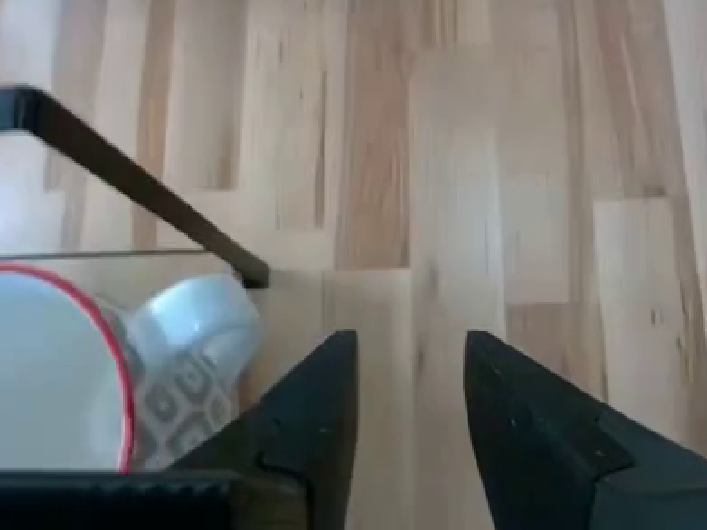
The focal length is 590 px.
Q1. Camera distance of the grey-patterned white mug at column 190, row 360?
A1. 15.7 cm, roughly.

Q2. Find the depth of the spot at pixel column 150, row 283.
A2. Maybe 25.8 cm.

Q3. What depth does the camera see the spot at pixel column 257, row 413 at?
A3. That's 7.3 cm.

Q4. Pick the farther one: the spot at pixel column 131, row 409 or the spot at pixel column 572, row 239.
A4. That would be the spot at pixel column 572, row 239.

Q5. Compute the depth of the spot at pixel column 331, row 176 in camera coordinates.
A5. Approximately 30.3 cm.

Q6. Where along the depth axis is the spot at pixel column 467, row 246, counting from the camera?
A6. I'd estimate 28.4 cm.

